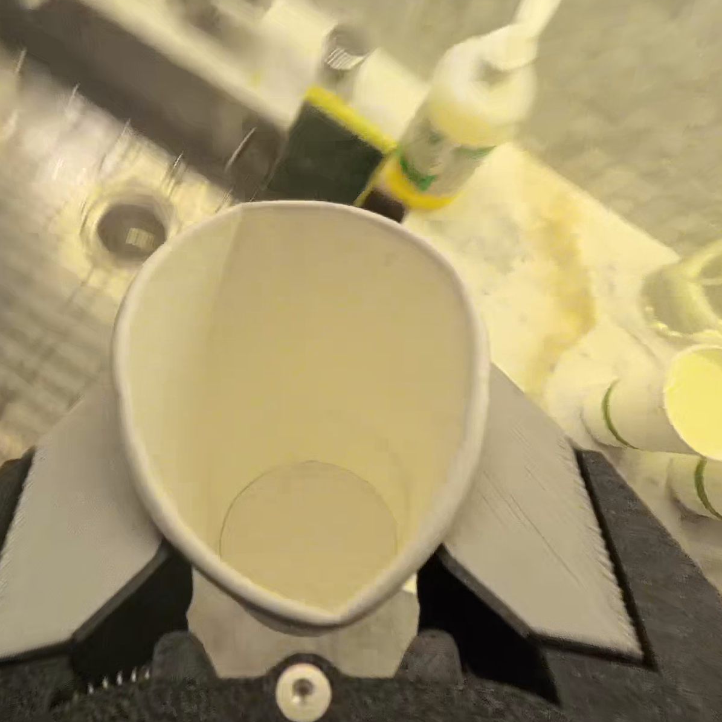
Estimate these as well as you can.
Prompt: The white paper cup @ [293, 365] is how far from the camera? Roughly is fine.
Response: Approximately 15 cm.

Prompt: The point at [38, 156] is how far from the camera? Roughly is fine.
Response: Approximately 58 cm.

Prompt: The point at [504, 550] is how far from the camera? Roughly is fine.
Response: Approximately 7 cm.

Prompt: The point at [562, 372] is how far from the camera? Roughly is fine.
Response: Approximately 50 cm.

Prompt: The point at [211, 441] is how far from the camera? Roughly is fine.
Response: Approximately 14 cm.

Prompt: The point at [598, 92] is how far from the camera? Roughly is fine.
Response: Approximately 46 cm.

